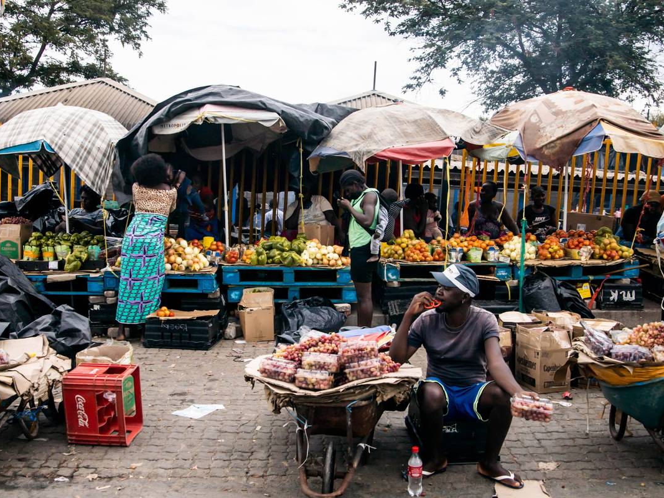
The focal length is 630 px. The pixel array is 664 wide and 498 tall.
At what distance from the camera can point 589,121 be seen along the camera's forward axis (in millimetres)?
8533

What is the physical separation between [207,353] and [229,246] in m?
2.40

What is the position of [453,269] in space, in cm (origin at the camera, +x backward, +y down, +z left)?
(-439, 14, -84)

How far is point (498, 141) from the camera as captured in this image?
9384 mm

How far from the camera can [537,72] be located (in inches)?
821

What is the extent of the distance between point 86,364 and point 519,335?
4.22 meters

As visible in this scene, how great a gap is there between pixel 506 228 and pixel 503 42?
12.1m

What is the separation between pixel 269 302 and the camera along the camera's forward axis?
27.3 feet

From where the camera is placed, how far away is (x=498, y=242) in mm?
9480

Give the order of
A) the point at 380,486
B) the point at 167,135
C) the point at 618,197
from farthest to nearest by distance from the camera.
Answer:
the point at 618,197, the point at 167,135, the point at 380,486

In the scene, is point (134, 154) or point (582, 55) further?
point (582, 55)

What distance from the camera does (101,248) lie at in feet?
28.5

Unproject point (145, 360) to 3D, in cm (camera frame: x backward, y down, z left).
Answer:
(-724, 131, 218)

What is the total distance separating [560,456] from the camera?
4.95 m

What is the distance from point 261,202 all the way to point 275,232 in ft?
2.78

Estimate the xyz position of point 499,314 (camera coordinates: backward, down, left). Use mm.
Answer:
(-8344, 849, -2175)

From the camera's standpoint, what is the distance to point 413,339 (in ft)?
15.0

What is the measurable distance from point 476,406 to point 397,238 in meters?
5.04

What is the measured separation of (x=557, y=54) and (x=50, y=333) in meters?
18.8

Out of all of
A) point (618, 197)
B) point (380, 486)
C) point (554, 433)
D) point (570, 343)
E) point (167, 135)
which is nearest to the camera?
point (380, 486)

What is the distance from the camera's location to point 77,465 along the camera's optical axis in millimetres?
4527

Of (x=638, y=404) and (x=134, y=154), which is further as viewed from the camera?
(x=134, y=154)

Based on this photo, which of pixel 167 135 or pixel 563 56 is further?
pixel 563 56
